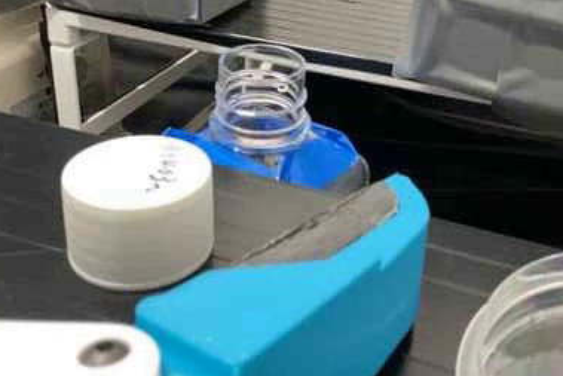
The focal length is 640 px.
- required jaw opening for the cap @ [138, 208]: 0.039 meters
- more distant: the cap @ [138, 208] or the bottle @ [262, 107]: the bottle
